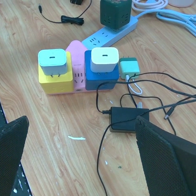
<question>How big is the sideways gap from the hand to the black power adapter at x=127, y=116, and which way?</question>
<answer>right by 7.8 centimeters</answer>
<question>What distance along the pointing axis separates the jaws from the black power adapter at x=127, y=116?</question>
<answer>10.3 centimeters</answer>
